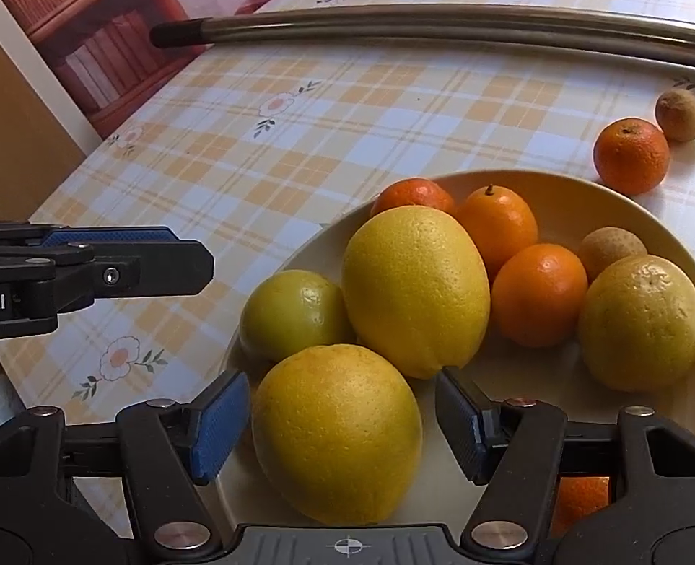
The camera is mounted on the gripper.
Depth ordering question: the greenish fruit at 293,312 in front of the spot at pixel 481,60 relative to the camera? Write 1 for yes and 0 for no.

1

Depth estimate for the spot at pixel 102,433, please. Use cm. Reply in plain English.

It's roughly 8.8 centimeters from the lens.

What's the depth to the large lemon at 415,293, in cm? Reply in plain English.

Roughly 17.9 centimeters.

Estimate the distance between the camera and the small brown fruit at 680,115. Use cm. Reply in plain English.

Its depth is about 22.2 centimeters.

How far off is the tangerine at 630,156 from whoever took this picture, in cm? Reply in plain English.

21.5 centimeters or so.

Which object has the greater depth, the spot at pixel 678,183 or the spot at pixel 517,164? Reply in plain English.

The spot at pixel 517,164 lies farther out.

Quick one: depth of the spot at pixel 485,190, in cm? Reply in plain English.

Around 21.3 centimeters.

